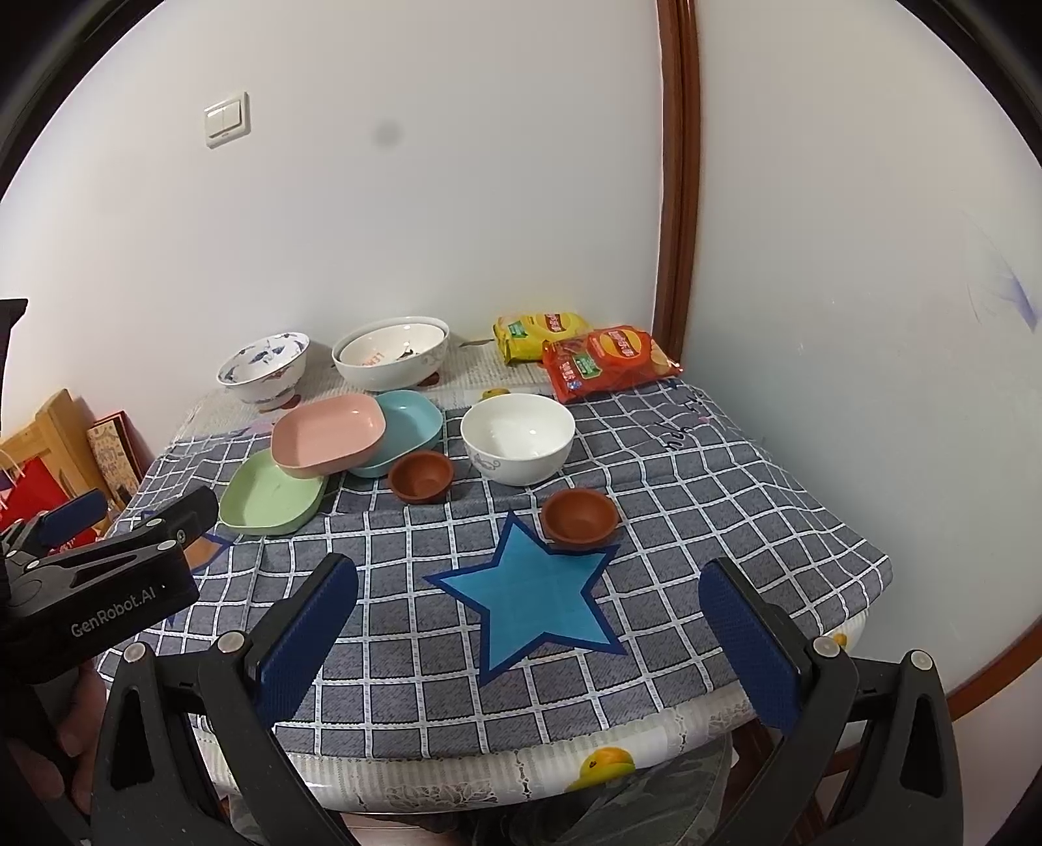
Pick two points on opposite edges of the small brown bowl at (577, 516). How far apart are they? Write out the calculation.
True size ≈ 7.4 cm
Edge pixels: (541, 523), (619, 515)
Apparent size = √((619 − 541)² + (523 − 515)²) = 78 px
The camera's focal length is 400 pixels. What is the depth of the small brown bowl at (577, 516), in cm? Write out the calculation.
Distance = focal length × true size ÷ apparent size = 400 × 7.4 ÷ 78 = 37.9 cm
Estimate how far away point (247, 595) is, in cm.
30.2
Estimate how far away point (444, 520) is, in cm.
39.2
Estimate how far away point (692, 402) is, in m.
0.56
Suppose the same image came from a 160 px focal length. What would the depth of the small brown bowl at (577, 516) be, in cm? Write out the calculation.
Distance = focal length × true size ÷ apparent size = 160 × 7.4 ÷ 78 = 15.2 cm
